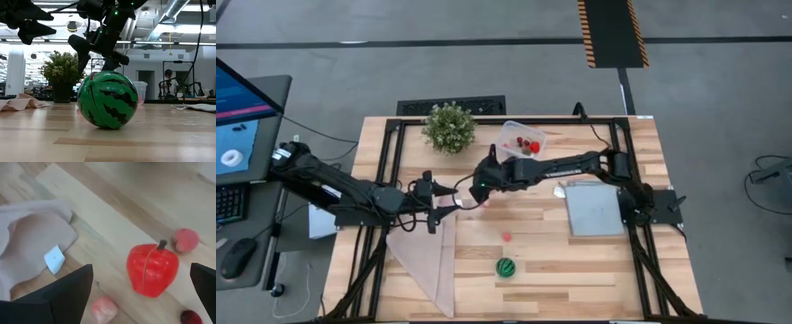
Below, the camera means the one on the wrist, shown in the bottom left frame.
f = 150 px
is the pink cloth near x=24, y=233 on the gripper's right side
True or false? false
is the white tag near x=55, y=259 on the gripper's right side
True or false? false
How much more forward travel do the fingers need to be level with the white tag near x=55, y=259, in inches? 3.4 in
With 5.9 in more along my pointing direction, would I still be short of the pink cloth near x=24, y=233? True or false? false
